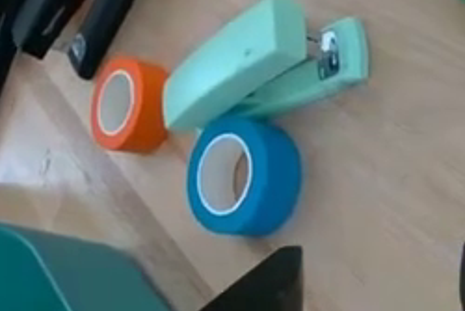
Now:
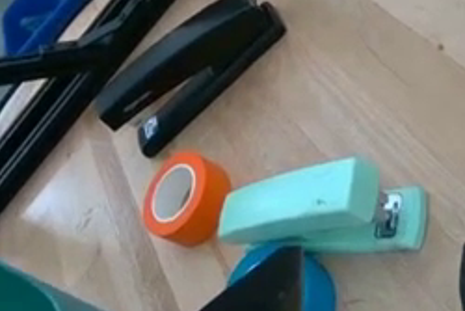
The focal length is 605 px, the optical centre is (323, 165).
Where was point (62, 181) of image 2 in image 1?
[15, 133]
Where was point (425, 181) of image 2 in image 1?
[356, 8]
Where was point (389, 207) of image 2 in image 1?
[327, 46]
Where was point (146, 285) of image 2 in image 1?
[119, 204]
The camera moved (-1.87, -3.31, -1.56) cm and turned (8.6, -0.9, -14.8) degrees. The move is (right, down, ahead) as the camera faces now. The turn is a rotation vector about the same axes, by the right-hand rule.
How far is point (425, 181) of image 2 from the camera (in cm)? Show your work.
In image 1: (356, 8)
Lens distortion: small
With the camera's turn undone = (356, 8) rotated by (-8.6, 0.9, 14.8) degrees = (391, 115)
Shift in y = 115 − 181 = -66 px
Pixels from centre = 115 − 165 = -50 px
Depth = (focal length × move down − pixels from centre × move ahead) ÷ shift = (605 × (-3.31) − (-50) × (-1.56)) ÷ (-66) = (-2002.55 − 78) ÷ (-66) = -2080.55 ÷ (-66) = 31.5 cm
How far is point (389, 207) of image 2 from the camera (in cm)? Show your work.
In image 1: (327, 46)
Lens distortion: small
With the camera's turn undone = (327, 46) rotated by (-8.6, 0.9, 14.8) degrees = (354, 143)
Shift in y = 143 − 207 = -64 px
Pixels from centre = 143 − 165 = -22 px
Depth = (focal length × move down − pixels from centre × move ahead) ÷ shift = (605 × (-3.31) − (-22) × (-1.56)) ÷ (-64) = (-2002.55 − 34.32) ÷ (-64) = -2036.87 ÷ (-64) = 31.8 cm
